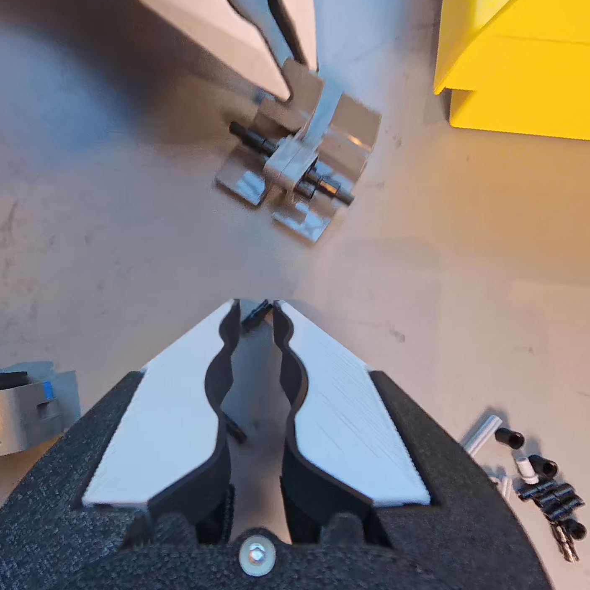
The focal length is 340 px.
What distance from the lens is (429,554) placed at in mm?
53

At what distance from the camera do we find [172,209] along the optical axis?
0.160 metres

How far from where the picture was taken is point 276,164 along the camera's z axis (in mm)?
152

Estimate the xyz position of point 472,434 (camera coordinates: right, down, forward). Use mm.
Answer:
(79, 63, 153)

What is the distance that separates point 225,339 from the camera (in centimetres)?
11.0

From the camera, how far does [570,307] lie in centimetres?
16.6

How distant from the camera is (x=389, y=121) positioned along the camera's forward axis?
0.575ft

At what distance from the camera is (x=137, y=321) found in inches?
5.89

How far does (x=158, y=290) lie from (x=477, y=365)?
0.150 m

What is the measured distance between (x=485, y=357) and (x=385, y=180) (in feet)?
0.305

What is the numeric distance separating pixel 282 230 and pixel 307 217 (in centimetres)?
1.3

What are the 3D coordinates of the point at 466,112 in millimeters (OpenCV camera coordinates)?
(71, -76, 163)

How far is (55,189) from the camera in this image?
0.157 metres

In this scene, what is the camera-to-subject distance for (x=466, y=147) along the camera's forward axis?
6.93 inches

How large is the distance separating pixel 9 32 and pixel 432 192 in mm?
218

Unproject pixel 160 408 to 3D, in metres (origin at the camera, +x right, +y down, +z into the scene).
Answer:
(-0.033, 0.028, 0.077)
